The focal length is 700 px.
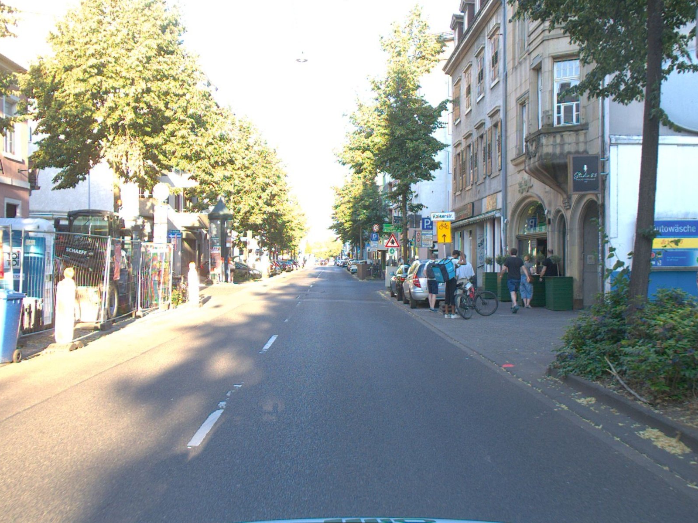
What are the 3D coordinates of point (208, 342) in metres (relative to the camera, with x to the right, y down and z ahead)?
(-2.67, 1.47, 13.35)

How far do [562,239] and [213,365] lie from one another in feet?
52.0

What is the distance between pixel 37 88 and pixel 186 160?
5292 millimetres

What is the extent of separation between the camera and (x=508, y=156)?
2861 cm

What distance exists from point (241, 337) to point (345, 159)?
1960 cm

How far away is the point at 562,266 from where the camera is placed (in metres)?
23.2

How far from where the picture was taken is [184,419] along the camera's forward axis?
684 centimetres

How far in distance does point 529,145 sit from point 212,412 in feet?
57.0

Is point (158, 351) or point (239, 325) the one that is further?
point (239, 325)

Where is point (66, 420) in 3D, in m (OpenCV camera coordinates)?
(-2.73, 1.46, 6.78)

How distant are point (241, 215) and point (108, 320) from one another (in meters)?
35.9

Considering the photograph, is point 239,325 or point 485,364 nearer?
point 485,364

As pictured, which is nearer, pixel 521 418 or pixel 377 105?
pixel 521 418

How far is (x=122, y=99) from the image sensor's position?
22628 mm

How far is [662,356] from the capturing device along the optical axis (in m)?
7.00

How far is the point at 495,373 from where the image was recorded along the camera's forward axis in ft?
32.1

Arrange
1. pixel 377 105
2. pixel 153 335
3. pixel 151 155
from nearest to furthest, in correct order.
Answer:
pixel 153 335, pixel 151 155, pixel 377 105

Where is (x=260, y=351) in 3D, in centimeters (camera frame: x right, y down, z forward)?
(-150, 146, 1193)

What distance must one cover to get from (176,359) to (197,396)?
324 centimetres

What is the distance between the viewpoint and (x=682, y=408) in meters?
6.76

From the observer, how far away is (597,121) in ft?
64.7

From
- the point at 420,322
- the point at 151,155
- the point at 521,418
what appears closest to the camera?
the point at 521,418

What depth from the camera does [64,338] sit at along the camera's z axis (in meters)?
12.5
